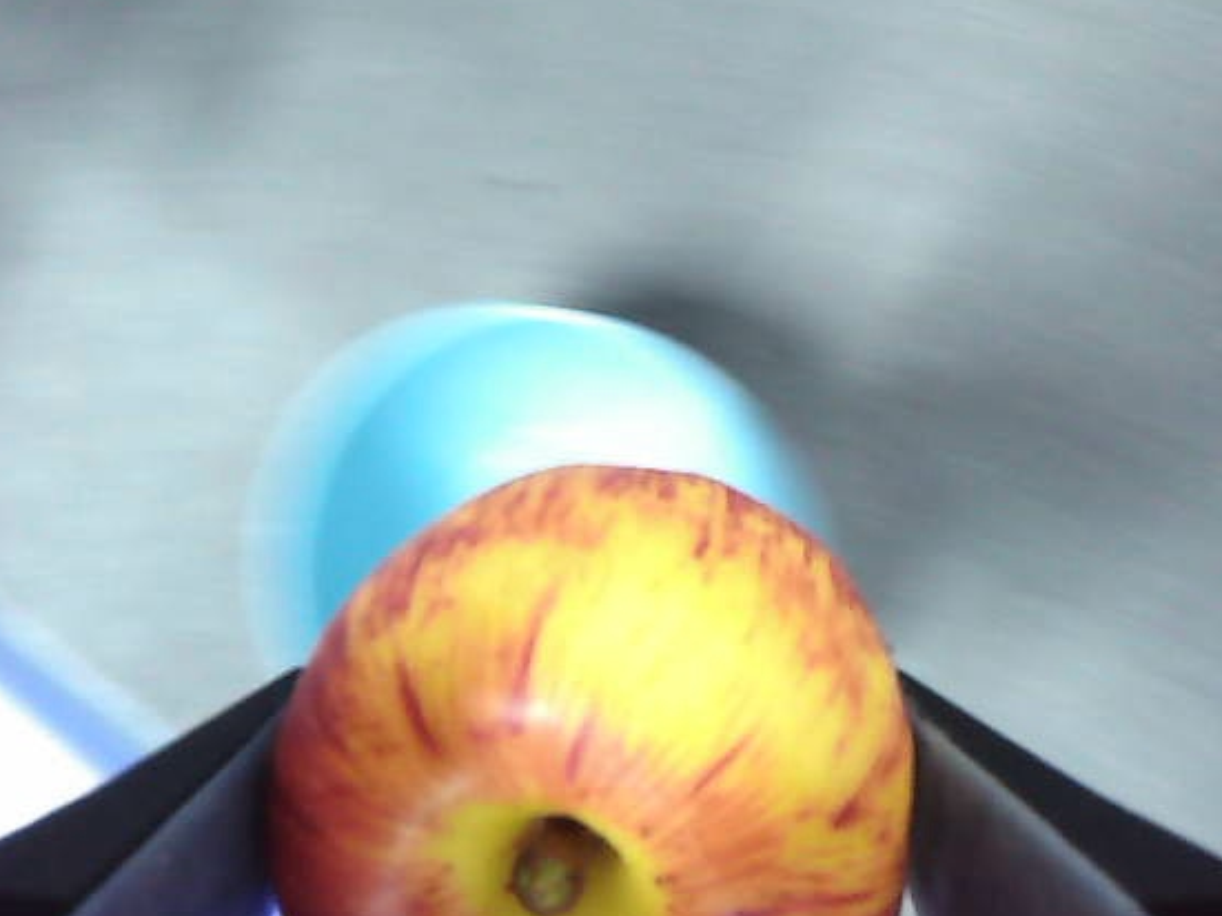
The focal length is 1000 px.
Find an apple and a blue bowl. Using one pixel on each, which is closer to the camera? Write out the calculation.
Apple: at (597, 748), depth ~ 8.9 cm
Blue bowl: at (517, 449), depth ~ 26.8 cm
Compare the depths: 8.9 < 26.8
Closer: apple
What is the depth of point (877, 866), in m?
0.10
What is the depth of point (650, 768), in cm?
8.9
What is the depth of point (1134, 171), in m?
0.23
